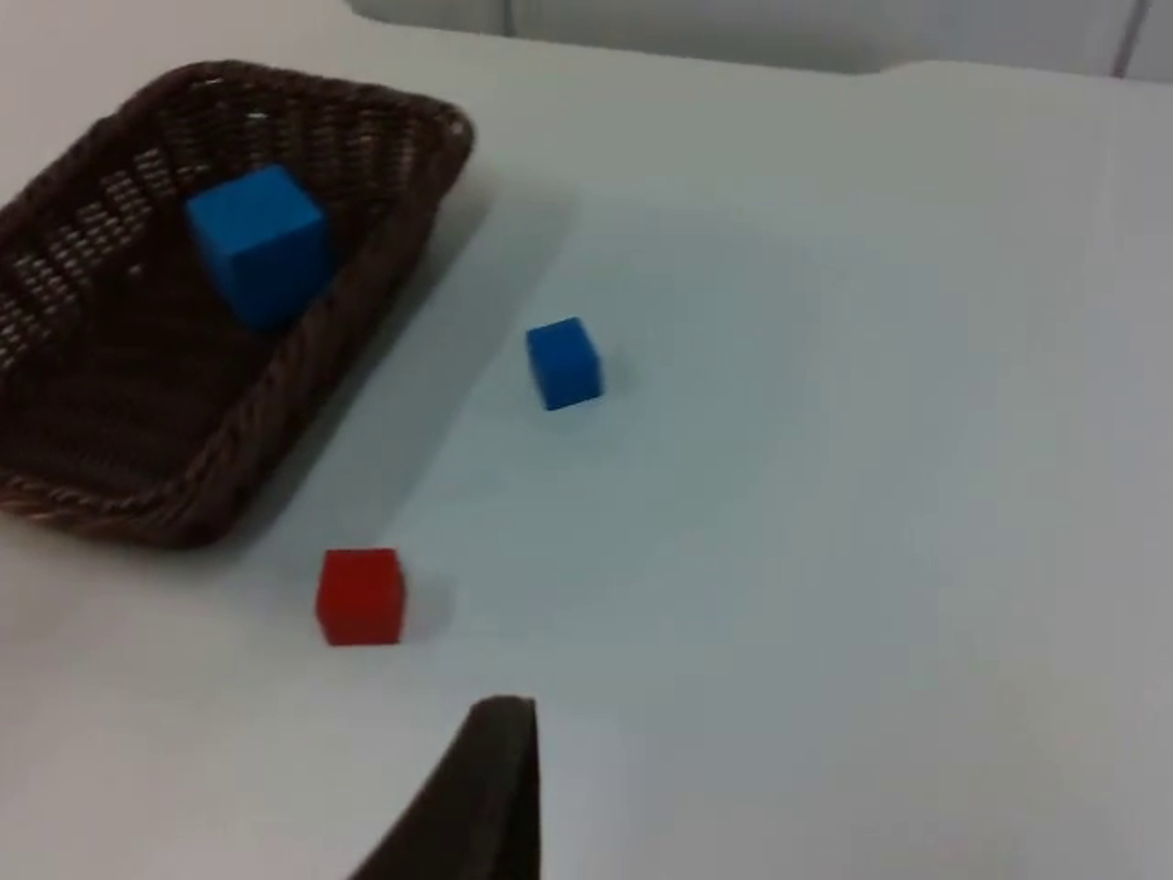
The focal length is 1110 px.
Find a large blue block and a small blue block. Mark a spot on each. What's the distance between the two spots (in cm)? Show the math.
Large blue block: pixel (263, 242), depth ≈ 53.0 cm
Small blue block: pixel (563, 360), depth ≈ 52.2 cm
Difference across the image ≈ 15.2 cm
Depth difference = 53.0 - 52.2 = 0.8 cm
Total distance = √(difference across the image² + depth difference²) = √(15.2² + 0.8²) = 15.2 cm
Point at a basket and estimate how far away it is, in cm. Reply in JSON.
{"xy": [292, 81], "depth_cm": 61.7}
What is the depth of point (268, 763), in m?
0.426
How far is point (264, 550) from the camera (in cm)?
49.2
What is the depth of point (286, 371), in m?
0.475
